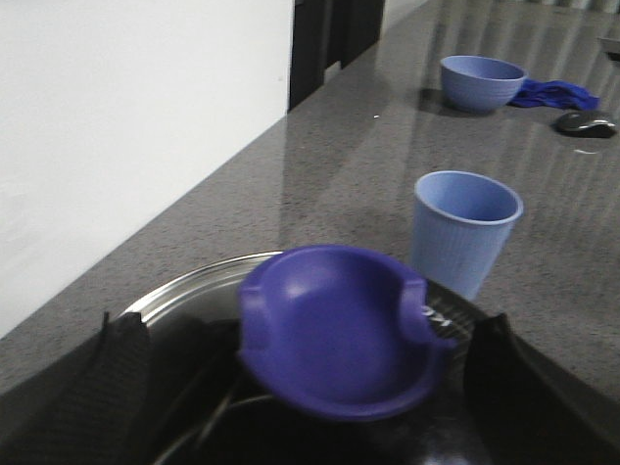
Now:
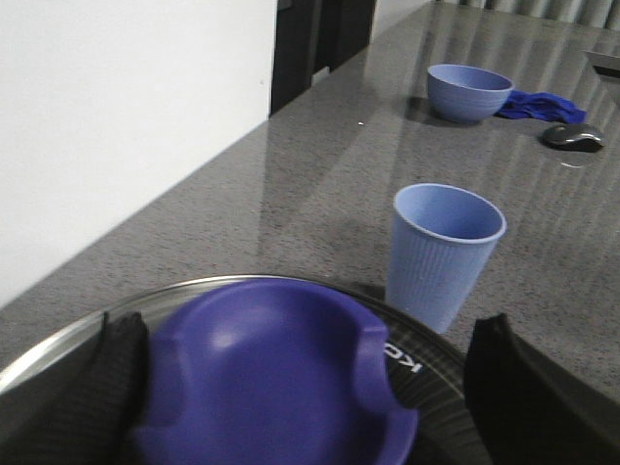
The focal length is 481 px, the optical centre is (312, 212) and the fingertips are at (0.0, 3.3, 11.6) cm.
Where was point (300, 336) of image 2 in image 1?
[354, 289]
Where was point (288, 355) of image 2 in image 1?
[344, 303]
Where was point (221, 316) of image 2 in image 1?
[289, 274]
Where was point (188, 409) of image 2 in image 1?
[273, 339]
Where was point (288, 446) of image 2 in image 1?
[351, 369]
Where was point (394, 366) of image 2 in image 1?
[428, 319]
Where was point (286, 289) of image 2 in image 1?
[339, 253]
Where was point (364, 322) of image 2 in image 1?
[406, 276]
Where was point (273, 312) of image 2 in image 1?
[330, 271]
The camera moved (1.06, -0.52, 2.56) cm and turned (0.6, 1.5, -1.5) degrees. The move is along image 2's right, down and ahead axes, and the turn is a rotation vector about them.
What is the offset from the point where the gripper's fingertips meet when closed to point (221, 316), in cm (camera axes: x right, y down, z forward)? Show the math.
Match in image 1: (289, 274)
Lens distortion: small
Without the rotation = (289, 274) rotated by (-0.6, -1.5, 1.5) degrees = (275, 278)
Shift in x = 275 - 221 = 54 px
Pixels from centre = 275 - 312 = -37 px
Depth = (focal length * move right - pixels from centre * move ahead) / shift = (481 * 1.06 - (-37) * 2.56) / 54 = (509.86 - (-94.72)) / 54 = 604.58 / 54 = 11.2 cm
Right of the camera = (x - centre x) * depth / focal length = (221 - 312) * 11.2 / 481 = -2.1 cm
Down from the camera = (y - centre y) * depth / focal length = (316 - 212) * 11.2 / 481 = 2.4 cm
Offset = (right, down, depth) - fingertips = (-2.1, 2.4, 11.2) - (0.0, 3.3, 11.6) = (-2.1, -0.9, -0.4) cm
Would closing now pinch that exact spot? maybe
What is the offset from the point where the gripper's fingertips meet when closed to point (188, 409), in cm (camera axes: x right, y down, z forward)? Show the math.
Match in image 1: (273, 339)
Lens distortion: small
Without the rotation = (273, 339) rotated by (-0.6, -1.5, 1.5) degrees = (257, 343)
Shift in x = 257 - 188 = 69 px
Pixels from centre = 257 - 312 = -55 px
Depth = (focal length * move right - pixels from centre * move ahead) / shift = (481 * 1.06 - (-55) * 2.56) / 69 = (509.86 - (-140.8)) / 69 = 650.66 / 69 = 9.4 cm
Right of the camera = (x - centre x) * depth / focal length = (188 - 312) * 9.4 / 481 = -2.4 cm
Down from the camera = (y - centre y) * depth / focal length = (409 - 212) * 9.4 / 481 = 3.8 cm
Offset = (right, down, depth) - fingertips = (-2.4, 3.8, 9.4) - (0.0, 3.3, 11.6) = (-2.4, 0.5, -2.2) cm
Would closing now pinch that exact spot? maybe
